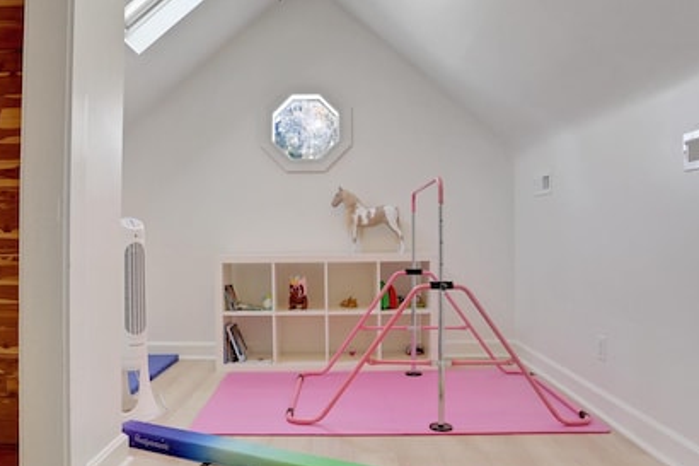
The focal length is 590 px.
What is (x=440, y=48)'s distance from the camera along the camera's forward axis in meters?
3.95

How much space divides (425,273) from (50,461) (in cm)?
285

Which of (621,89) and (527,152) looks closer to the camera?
(621,89)

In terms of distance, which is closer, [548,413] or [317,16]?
[548,413]

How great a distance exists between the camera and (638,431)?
2.75 m

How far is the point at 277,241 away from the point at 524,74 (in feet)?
7.07

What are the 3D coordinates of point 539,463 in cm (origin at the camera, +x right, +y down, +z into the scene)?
(78, 95, 247)

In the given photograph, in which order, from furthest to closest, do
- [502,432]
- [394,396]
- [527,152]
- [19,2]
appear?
[527,152] > [394,396] > [502,432] > [19,2]

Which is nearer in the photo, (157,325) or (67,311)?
(67,311)

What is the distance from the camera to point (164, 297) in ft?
14.9

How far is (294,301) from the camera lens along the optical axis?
4.37m

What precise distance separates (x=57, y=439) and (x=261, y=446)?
0.85 metres

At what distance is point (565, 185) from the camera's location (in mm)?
3719

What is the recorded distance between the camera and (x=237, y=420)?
297cm

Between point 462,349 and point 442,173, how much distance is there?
1.39m

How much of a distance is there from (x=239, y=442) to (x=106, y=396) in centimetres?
59

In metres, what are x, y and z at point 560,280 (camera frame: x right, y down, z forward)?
(1.30, 0.30, 3.78)

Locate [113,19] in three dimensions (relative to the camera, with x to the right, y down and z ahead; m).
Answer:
(-0.94, -0.85, 2.30)

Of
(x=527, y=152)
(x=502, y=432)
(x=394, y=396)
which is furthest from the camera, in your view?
(x=527, y=152)

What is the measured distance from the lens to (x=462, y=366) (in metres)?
4.31

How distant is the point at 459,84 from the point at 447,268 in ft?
4.58

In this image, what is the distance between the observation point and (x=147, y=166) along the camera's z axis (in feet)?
15.0

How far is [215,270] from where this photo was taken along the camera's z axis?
4258 millimetres
